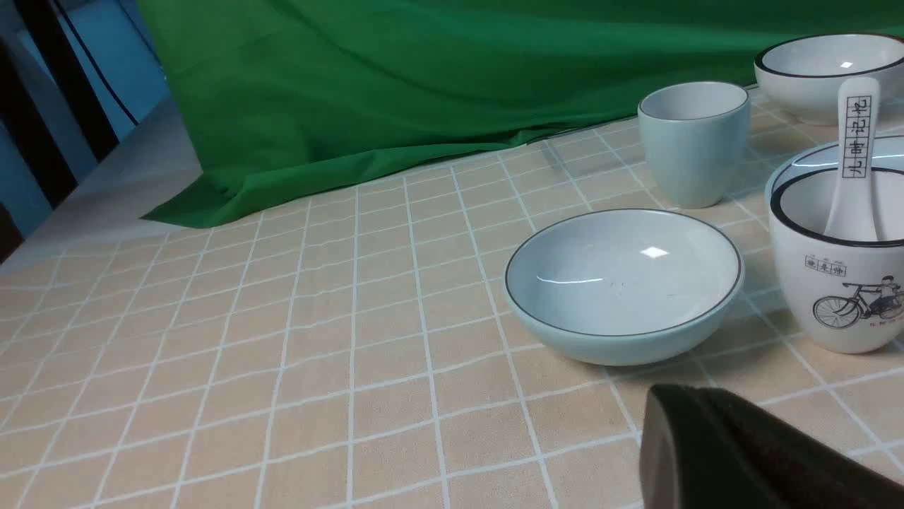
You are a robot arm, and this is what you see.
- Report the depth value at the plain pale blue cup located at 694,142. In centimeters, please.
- 42.6 centimeters.
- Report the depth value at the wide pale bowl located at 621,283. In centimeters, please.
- 40.1 centimeters.
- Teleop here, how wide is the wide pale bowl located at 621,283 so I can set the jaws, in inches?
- 4.7 inches.
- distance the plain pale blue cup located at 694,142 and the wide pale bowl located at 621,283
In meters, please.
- 0.111 meters.
